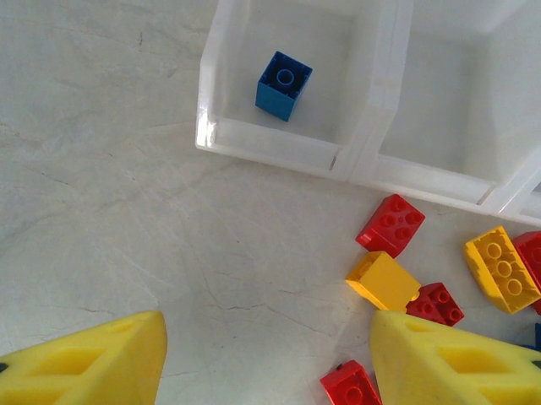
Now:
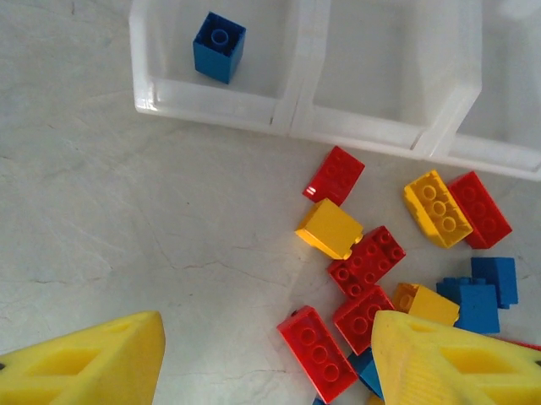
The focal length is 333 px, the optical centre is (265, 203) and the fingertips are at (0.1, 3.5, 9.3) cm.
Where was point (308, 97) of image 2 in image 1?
[375, 146]
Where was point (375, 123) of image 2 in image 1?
[442, 175]
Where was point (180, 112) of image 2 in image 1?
[239, 151]
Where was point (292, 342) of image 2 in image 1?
[337, 401]
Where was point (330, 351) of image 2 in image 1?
out of view
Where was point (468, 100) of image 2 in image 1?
out of view
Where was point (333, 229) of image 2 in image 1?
[388, 284]
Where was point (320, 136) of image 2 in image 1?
[381, 184]
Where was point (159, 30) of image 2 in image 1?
[225, 69]
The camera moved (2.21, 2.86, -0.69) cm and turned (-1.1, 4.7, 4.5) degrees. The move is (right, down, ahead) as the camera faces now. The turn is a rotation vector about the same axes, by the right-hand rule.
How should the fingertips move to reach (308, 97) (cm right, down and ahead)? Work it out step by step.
In image 1: (375, 146)
Lens distortion: small
With the camera's turn undone = (375, 146) rotated by (1.1, -4.7, -4.5) degrees = (341, 134)
Disparity in y = 134 - 97 = 37 px
Pixels from centre = 134 - 203 = -69 px
Depth = (focal length * move down - pixels from centre * move ahead) / disparity = (333 * 2.86 - (-69) * (-0.69)) / 37 = (952.38 - 47.61) / 37 = 904.77 / 37 = 24.5 cm
Right of the camera = (x - centre x) * depth / focal length = (308 - 265) * 24.5 / 333 = 3.2 cm
Down from the camera = (y - centre y) * depth / focal length = (97 - 203) * 24.5 / 333 = -7.8 cm
From the fingertips = (right, down, depth) - fingertips = (3.2, -7.8, 24.5) - (0.1, 3.5, 9.3) = (3.1, -11.3, 15.2) cm
Between the fingers? no
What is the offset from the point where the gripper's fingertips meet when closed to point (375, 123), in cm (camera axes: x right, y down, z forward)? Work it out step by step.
In image 1: (442, 175)
Lens distortion: small
With the camera's turn undone = (442, 175) rotated by (1.1, -4.7, -4.5) degrees = (406, 157)
Disparity in y = 157 - 123 = 34 px
Pixels from centre = 157 - 203 = -46 px
Depth = (focal length * move down - pixels from centre * move ahead) / disparity = (333 * 2.86 - (-46) * (-0.69)) / 34 = (952.38 - 31.74) / 34 = 920.64 / 34 = 27.1 cm
Right of the camera = (x - centre x) * depth / focal length = (375 - 265) * 27.1 / 333 = 9.0 cm
Down from the camera = (y - centre y) * depth / focal length = (123 - 203) * 27.1 / 333 = -6.5 cm
From the fingertips = (right, down, depth) - fingertips = (9.0, -6.5, 27.1) - (0.1, 3.5, 9.3) = (8.9, -10.0, 17.8) cm
Between the fingers? no
